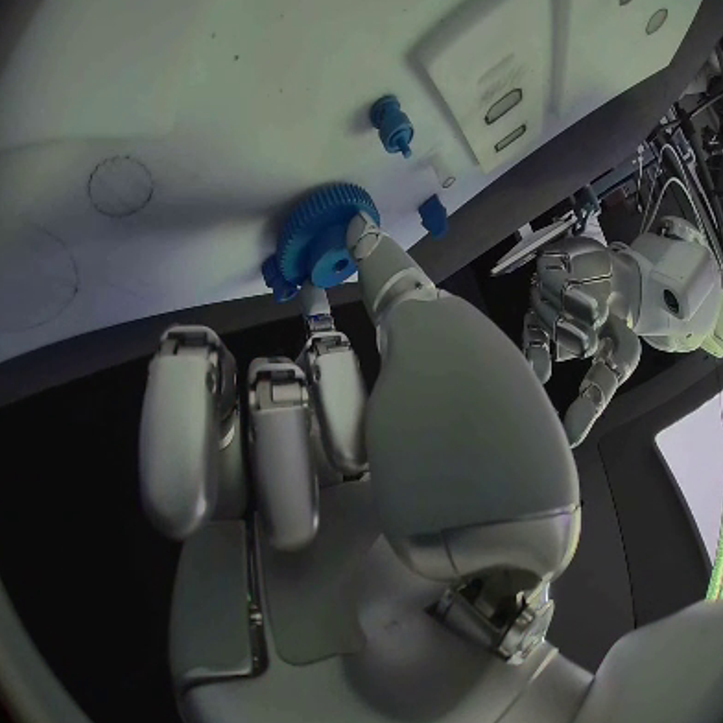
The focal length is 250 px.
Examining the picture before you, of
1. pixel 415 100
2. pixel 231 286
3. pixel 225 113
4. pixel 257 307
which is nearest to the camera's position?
pixel 225 113

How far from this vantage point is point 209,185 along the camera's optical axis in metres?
0.076

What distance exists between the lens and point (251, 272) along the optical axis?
14.9 centimetres

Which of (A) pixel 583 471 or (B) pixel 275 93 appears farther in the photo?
(A) pixel 583 471

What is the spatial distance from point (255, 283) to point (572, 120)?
27.5 centimetres

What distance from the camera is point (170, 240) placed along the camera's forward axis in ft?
0.285

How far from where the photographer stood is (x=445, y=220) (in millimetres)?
172

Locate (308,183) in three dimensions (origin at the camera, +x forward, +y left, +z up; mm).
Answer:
(104, 26, 66)

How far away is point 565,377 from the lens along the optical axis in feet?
7.604

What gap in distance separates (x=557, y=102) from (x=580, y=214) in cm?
138.2

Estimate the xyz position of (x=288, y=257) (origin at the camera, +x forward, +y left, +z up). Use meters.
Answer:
(0.124, 0.039, 0.043)

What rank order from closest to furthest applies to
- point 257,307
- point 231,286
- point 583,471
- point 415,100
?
point 415,100
point 231,286
point 257,307
point 583,471

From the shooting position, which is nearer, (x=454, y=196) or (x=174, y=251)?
(x=174, y=251)

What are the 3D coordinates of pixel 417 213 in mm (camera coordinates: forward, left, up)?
(186, -46, 98)

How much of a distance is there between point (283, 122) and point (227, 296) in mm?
117

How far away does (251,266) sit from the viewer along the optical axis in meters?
0.143

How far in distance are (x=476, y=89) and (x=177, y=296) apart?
0.181 metres

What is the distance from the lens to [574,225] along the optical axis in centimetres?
96.7

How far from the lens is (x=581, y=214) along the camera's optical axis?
0.866 meters

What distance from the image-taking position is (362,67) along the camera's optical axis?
60 mm

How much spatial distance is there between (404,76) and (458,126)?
5.3 cm

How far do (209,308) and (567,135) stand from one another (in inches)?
13.32

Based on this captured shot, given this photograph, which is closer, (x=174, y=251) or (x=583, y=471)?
(x=174, y=251)
